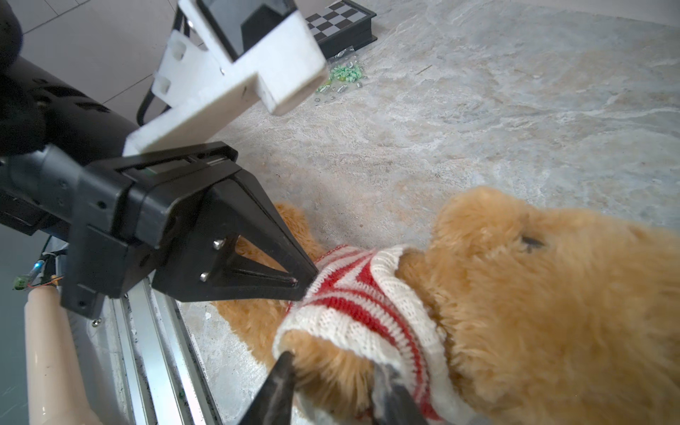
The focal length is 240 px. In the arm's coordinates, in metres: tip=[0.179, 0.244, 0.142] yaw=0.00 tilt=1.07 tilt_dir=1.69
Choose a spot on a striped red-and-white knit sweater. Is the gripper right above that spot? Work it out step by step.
Striped red-and-white knit sweater: at (360, 309)
Where the gripper would land: (324, 365)
Error right in the picture ≈ 0.017 m
Error up in the picture ≈ 0.016 m
Picture right, in the arm's axes = (cos(yaw), sin(yaw)) = (cos(0.00), sin(0.00)) = (1.000, 0.000)
Picture up, in the arm's axes = (-sin(yaw), cos(yaw)) = (0.000, 1.000)
Move = error right × picture right + error up × picture up = 0.017 × (1.000, 0.000) + 0.016 × (0.000, 1.000) = (0.017, 0.016) m
Target = tip + move = (0.179, 0.244) + (0.017, 0.016) = (0.196, 0.260) m
Distance to move = √(0.017² + 0.016²) = 0.023 m
Lined up (within 0.02 m)? 0.023 ≥ 0.02, so no
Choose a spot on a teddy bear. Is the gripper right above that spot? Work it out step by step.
Teddy bear: at (546, 291)
Where the gripper would land: (324, 365)
Error right in the picture ≈ 0.093 m
Error up in the picture ≈ 0.022 m
Picture right, in the arm's axes = (cos(yaw), sin(yaw)) = (cos(0.00), sin(0.00)) = (1.000, 0.000)
Picture up, in the arm's axes = (-sin(yaw), cos(yaw)) = (0.000, 1.000)
Move = error right × picture right + error up × picture up = 0.093 × (1.000, 0.000) + 0.022 × (0.000, 1.000) = (0.093, 0.022) m
Target = tip + move = (0.179, 0.244) + (0.093, 0.022) = (0.272, 0.266) m
Distance to move = √(0.093² + 0.022²) = 0.096 m
Lined up (within 0.02 m)? 0.096 ≥ 0.02, so no
